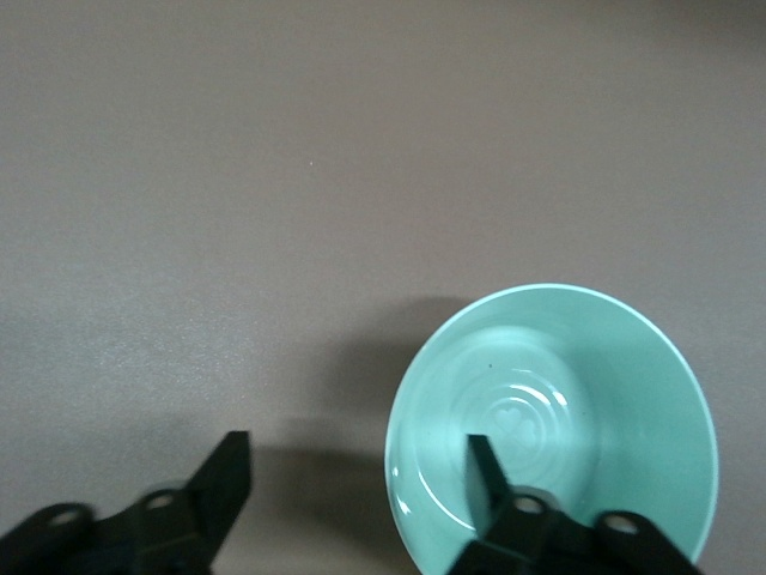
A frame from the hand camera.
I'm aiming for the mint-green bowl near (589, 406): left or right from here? right
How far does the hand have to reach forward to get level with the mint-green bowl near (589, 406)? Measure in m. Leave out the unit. 0.045
